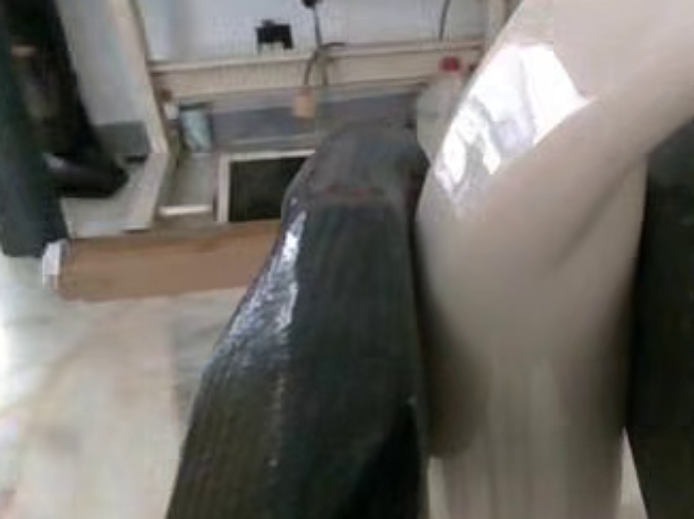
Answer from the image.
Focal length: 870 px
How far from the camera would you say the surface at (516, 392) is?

3.0 inches

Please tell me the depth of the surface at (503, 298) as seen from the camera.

2.7 inches

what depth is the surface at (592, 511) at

3.6 inches

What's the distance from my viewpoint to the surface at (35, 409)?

50.6 inches

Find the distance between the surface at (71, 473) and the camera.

46.2 inches

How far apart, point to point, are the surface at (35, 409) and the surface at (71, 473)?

6.2 inches

